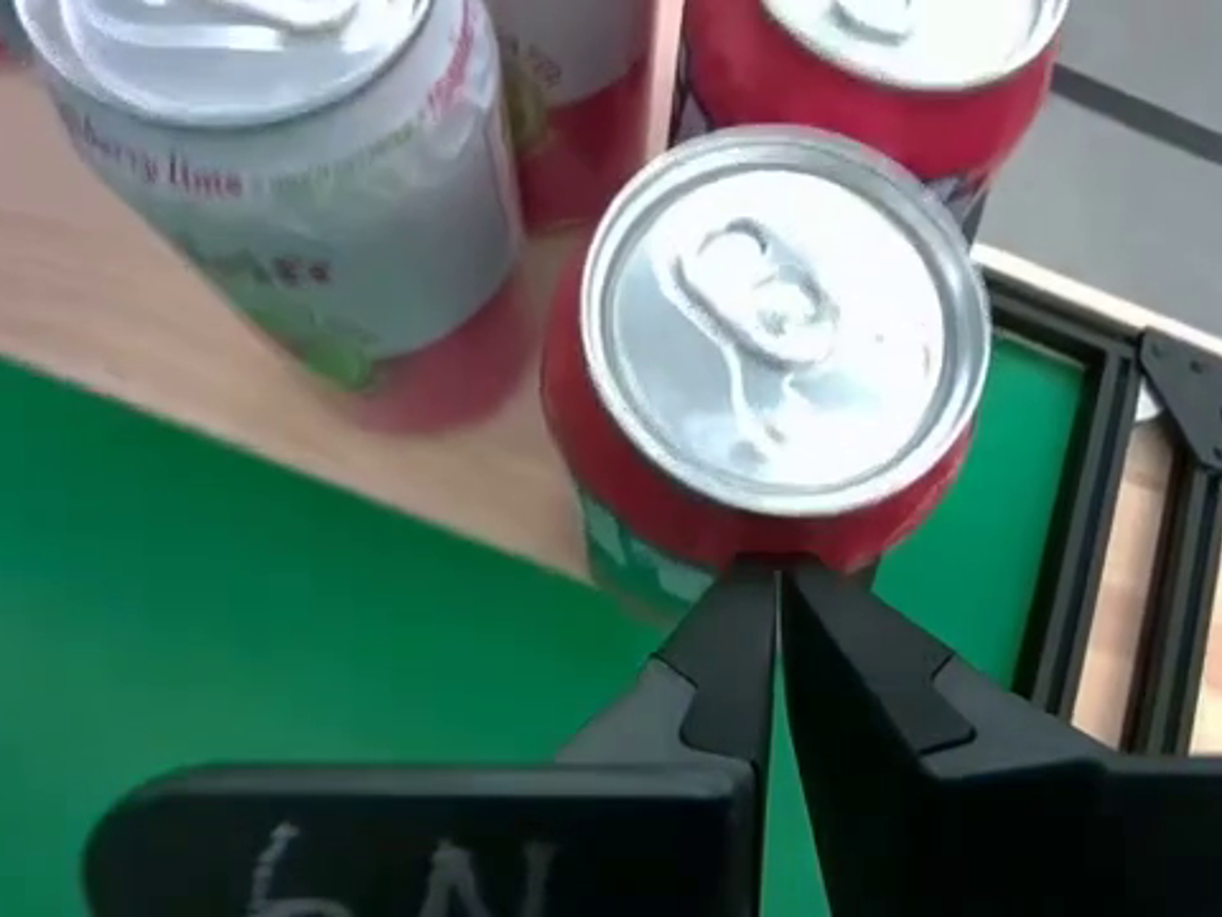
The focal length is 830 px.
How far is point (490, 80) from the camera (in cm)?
13.3
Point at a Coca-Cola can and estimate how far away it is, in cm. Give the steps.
Pixel: (765, 345)
Opposite edges: (543, 394), (990, 316)
Apparent span = √((990 - 543)² + (394 - 316)²) = 454 px
Actual span ≈ 6.4 cm
Distance = focal length × actual span / apparent span = 830 × 6.4 / 454 = 11.7 cm
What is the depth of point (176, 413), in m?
0.214
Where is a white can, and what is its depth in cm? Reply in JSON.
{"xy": [286, 123], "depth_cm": 11.0}
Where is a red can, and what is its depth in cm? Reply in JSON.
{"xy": [917, 77], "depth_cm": 12.2}
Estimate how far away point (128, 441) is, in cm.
35.0
